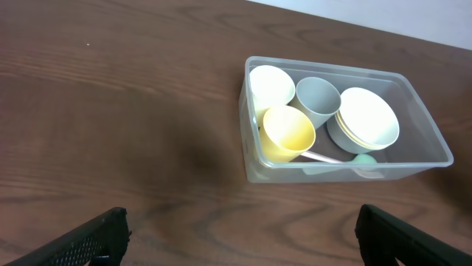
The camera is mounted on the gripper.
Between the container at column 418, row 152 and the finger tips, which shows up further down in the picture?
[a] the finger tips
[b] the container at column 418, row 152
[a]
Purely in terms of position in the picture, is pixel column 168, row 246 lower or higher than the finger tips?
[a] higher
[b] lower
[b]
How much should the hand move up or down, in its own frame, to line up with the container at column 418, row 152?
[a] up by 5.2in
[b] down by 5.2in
[b]
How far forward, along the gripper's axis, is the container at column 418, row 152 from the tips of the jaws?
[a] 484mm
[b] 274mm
[b]
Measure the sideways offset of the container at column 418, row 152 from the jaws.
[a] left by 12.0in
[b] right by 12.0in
[b]
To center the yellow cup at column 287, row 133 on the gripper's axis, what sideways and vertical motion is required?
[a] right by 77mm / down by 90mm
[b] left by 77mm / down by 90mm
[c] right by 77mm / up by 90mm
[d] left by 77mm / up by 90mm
[a]
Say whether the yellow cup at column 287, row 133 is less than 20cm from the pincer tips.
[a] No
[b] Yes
[a]
